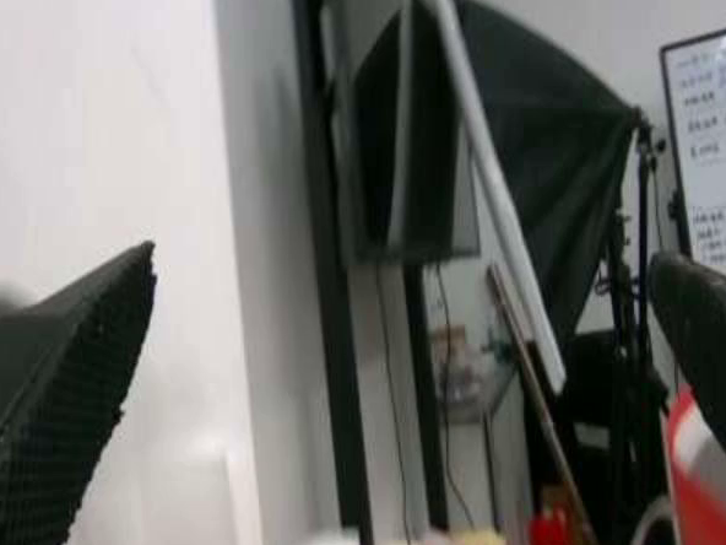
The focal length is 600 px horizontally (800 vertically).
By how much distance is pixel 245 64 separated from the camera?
0.917 metres

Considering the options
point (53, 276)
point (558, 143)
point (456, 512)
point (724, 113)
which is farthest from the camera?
point (724, 113)

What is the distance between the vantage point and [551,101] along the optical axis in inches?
50.61

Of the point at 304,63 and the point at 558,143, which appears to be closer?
the point at 304,63

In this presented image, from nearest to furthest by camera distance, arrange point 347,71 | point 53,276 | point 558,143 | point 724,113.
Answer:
point 347,71 < point 53,276 < point 558,143 < point 724,113

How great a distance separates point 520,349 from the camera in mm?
2590

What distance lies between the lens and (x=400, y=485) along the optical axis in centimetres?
122.4

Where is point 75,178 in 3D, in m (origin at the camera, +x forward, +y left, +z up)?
(0.951, 0.466, 0.114)

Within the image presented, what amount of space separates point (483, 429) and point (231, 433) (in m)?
1.102

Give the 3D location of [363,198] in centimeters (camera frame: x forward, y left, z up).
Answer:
(86.6, -0.1, 8.1)

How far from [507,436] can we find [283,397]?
1436mm

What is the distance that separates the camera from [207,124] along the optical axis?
0.856 metres

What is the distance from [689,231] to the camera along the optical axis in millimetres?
2216

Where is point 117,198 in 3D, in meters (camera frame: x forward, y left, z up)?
(0.920, 0.384, 0.087)

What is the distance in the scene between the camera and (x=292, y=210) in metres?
1.005

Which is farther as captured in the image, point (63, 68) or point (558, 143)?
point (558, 143)

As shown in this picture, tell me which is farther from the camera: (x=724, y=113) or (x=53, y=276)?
(x=724, y=113)

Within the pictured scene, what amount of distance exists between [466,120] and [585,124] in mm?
276

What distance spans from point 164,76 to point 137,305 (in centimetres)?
84.1

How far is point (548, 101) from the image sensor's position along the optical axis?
128.4 cm

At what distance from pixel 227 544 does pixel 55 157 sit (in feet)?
1.804

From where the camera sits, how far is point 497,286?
2651mm

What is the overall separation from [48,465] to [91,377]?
14 mm
